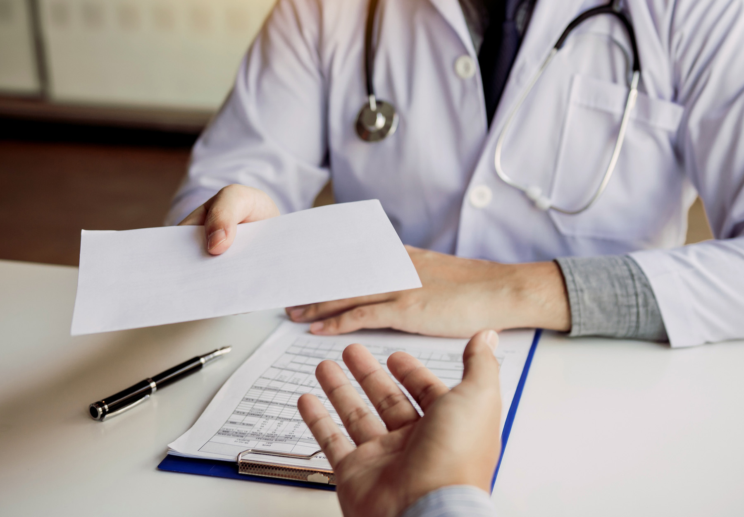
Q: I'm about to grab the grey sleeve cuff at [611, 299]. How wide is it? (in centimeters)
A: The grey sleeve cuff at [611, 299]: about 7.3 centimeters.
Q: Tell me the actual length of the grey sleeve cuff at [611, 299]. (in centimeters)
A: Roughly 11.4 centimeters at its longest.
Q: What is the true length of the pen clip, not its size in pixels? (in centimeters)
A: My estimate is 3.9 centimeters.
